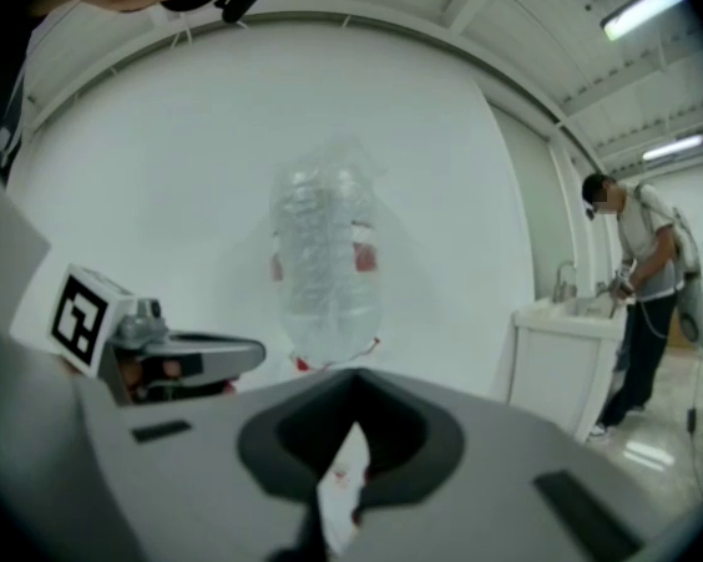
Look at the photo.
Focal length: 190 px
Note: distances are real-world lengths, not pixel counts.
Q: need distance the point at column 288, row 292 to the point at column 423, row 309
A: 51.1 centimeters.
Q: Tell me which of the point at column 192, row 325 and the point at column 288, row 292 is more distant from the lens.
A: The point at column 192, row 325.
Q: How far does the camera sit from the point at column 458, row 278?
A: 71.2 centimeters.
